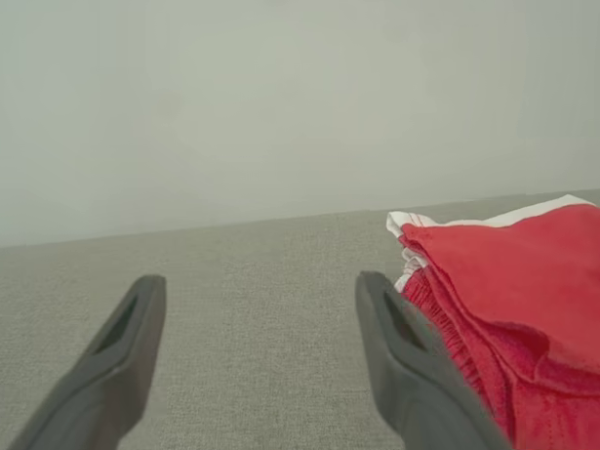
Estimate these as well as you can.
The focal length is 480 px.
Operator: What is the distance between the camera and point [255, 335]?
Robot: 12.1 in
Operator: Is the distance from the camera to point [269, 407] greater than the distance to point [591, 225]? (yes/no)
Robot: No
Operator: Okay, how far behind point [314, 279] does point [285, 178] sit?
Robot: 11.2 in
